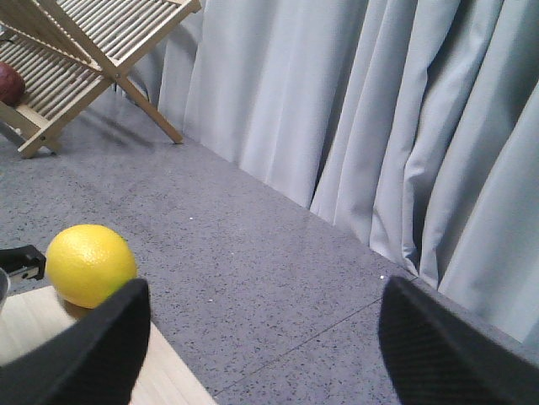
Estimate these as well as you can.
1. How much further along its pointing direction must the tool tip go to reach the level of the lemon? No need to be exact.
19 cm.
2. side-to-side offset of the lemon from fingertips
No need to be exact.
Left: 14 cm.
